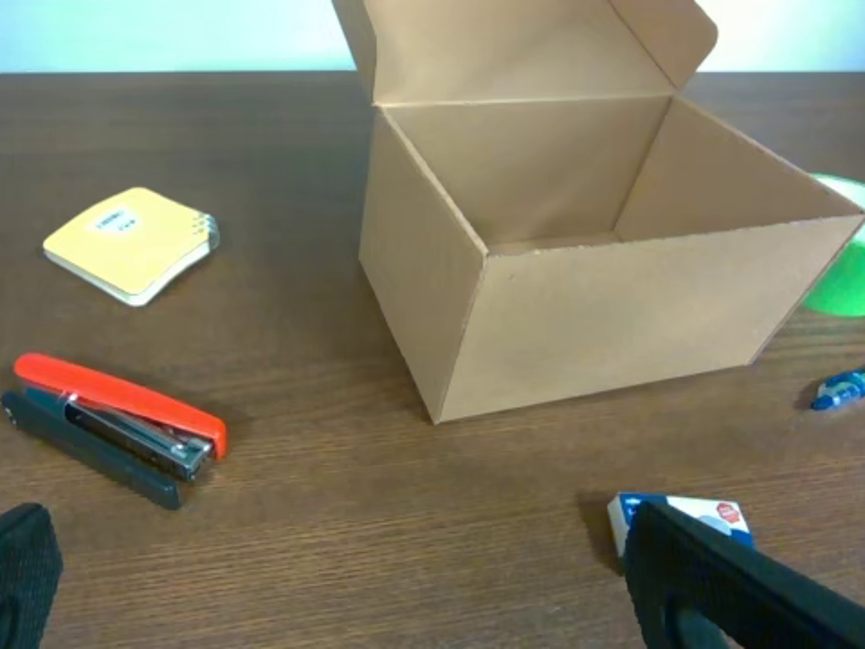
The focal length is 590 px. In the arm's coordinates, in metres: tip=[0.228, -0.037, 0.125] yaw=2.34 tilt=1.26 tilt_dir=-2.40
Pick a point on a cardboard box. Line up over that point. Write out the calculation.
Cardboard box: at (633, 262)
Spot straight below the gripper: below the image
Offset right in the image ≈ 0.121 m
Offset up in the image ≈ 0.143 m
Image right, in the arm's axes = (cos(yaw), sin(yaw)) = (cos(2.34), sin(2.34)) = (-0.696, 0.718)
Image up, in the arm's axes = (-sin(yaw), cos(yaw)) = (-0.718, -0.696)
Move = offset right × image right + offset up × image up = 0.121 × (-0.696, 0.718) + 0.143 × (-0.718, -0.696) = (-0.187, -0.013) m
Goal = tip + move = (0.228, -0.037) + (-0.187, -0.013) = (0.041, -0.050) m
Distance to move = √((-0.187)² + (-0.013)²) = 0.187 m
Lined up to begin with (within 0.02 m)? 0.187 ≥ 0.02, so no
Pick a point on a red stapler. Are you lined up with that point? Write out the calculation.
Red stapler: at (121, 426)
Spot straight below the gripper: below the image
Offset right in the image ≈ -0.087 m
Offset up in the image ≈ 0.104 m
Image right, in the arm's axes = (cos(yaw), sin(yaw)) = (cos(2.34), sin(2.34)) = (-0.696, 0.718)
Image up, in the arm's axes = (-sin(yaw), cos(yaw)) = (-0.718, -0.696)
Move = offset right × image right + offset up × image up = -0.087 × (-0.696, 0.718) + 0.104 × (-0.718, -0.696) = (-0.014, -0.135) m
Goal = tip + move = (0.228, -0.037) + (-0.014, -0.135) = (0.214, -0.172) m
Distance to move = √((-0.014)² + (-0.135)²) = 0.136 m
Lined up (within 0.02 m)? 0.136 ≥ 0.02, so no
